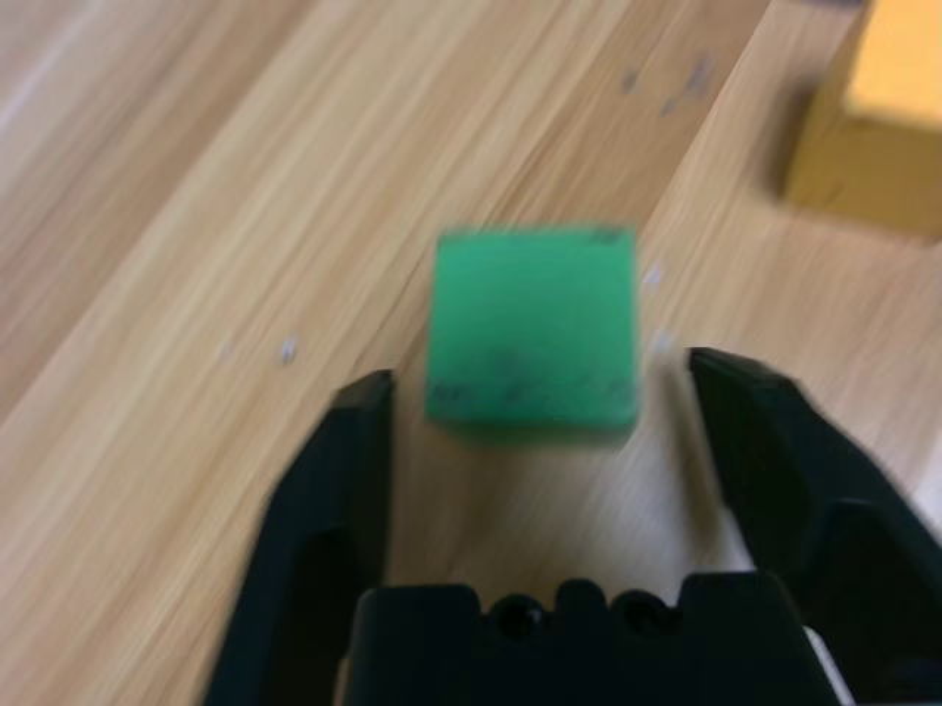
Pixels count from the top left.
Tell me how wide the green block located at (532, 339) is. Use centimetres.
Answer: ~4 centimetres
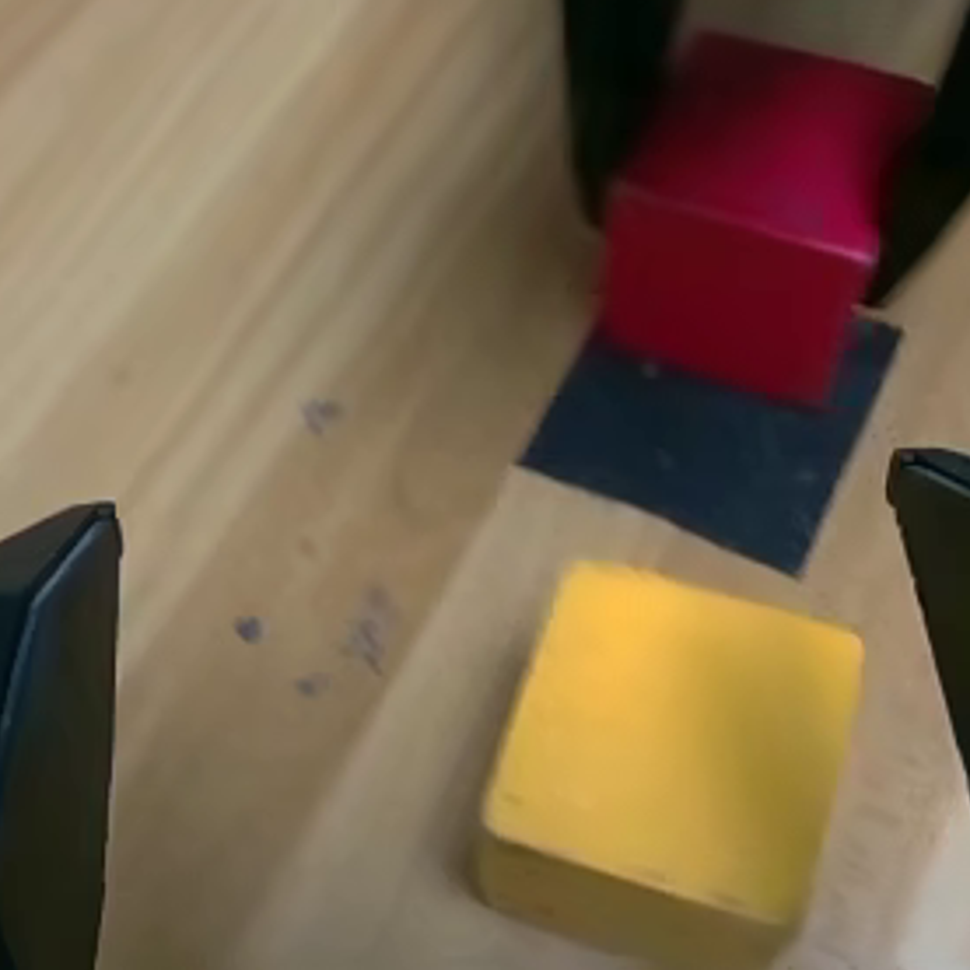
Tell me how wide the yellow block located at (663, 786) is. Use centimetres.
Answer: ~4 centimetres
